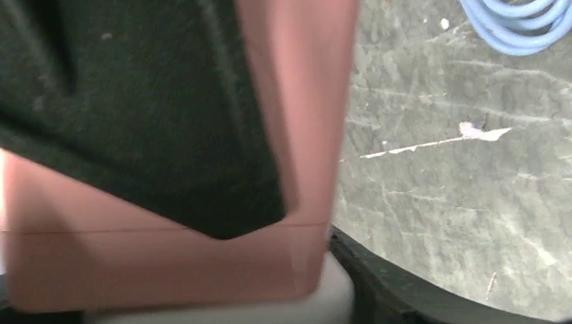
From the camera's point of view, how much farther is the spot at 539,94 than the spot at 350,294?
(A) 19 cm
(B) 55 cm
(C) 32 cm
A
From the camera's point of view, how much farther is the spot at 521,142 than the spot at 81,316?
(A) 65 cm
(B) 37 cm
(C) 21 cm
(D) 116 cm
C
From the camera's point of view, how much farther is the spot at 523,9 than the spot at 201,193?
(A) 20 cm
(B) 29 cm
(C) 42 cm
A
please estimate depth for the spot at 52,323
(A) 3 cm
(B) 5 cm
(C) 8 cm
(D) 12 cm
C
